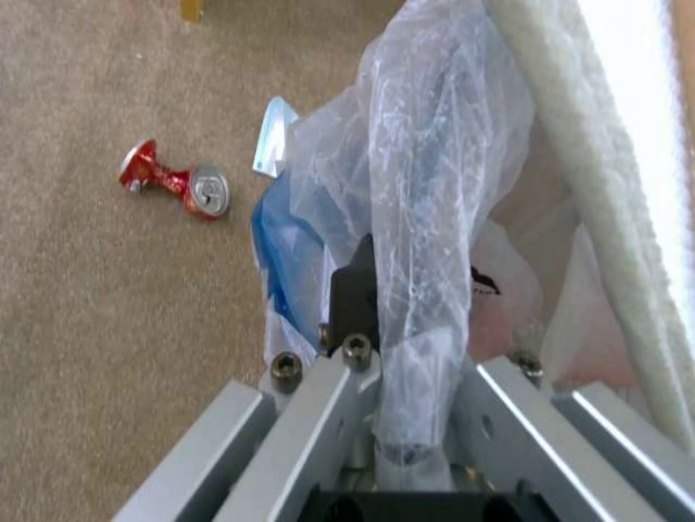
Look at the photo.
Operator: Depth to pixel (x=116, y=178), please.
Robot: The range from the camera to pixel (x=116, y=178) is 45.4 centimeters.
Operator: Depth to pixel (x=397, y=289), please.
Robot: The range from the camera to pixel (x=397, y=289) is 9.9 centimeters.
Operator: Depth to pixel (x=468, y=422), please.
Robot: The range from the camera to pixel (x=468, y=422) is 9.5 centimeters.
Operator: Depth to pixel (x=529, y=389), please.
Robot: The range from the camera to pixel (x=529, y=389) is 8.2 centimeters.
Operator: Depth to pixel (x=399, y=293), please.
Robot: The range from the camera to pixel (x=399, y=293) is 9.9 centimeters.
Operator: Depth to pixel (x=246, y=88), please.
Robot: The range from the camera to pixel (x=246, y=88) is 59.5 centimeters.
